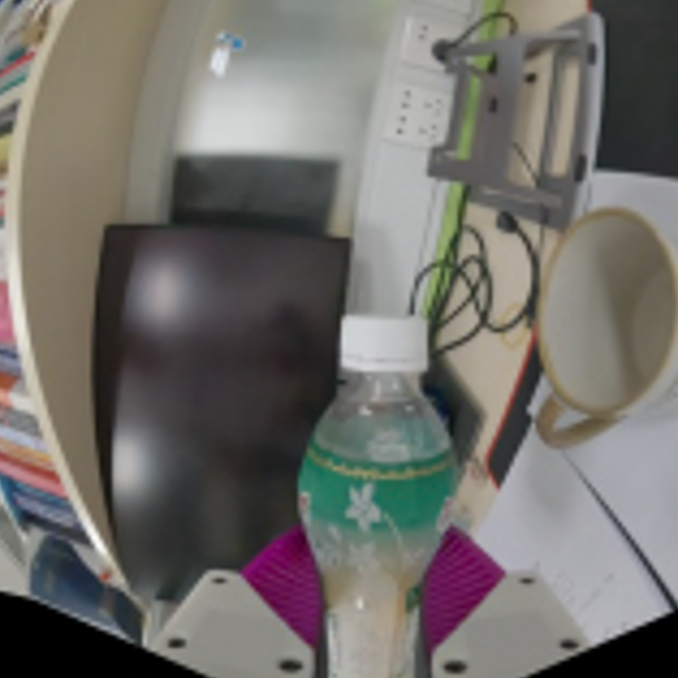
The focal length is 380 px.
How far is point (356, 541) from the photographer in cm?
9.6

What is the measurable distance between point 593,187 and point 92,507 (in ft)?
2.11

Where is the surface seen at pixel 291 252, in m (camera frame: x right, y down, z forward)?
(-0.055, -0.100, 0.426)

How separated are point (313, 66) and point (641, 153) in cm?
40.6

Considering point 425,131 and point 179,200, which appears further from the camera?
point 179,200

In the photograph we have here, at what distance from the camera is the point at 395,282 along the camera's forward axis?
0.51 metres

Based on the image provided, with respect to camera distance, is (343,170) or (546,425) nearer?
(546,425)

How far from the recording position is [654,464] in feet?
0.49

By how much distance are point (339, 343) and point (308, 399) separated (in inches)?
3.03

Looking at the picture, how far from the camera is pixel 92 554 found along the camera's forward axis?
1.600ft

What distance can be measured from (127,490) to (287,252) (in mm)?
380

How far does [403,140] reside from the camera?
1.381 ft

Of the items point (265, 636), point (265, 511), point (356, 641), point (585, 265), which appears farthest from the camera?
point (265, 511)

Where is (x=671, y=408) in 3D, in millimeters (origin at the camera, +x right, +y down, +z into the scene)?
(183, 35, 144)

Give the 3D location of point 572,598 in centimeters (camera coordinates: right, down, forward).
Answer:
(16.5, 18.5, 18.2)

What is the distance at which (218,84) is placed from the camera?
0.40 metres

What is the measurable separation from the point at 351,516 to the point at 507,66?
0.40 m

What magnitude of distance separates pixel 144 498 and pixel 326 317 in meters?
0.35

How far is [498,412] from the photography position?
35.6 centimetres

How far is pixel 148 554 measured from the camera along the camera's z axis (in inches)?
17.33

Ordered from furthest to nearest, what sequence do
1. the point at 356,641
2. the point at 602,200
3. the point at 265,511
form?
the point at 265,511 → the point at 602,200 → the point at 356,641

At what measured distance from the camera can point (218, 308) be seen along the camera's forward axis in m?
0.42

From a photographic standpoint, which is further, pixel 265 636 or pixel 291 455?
pixel 291 455
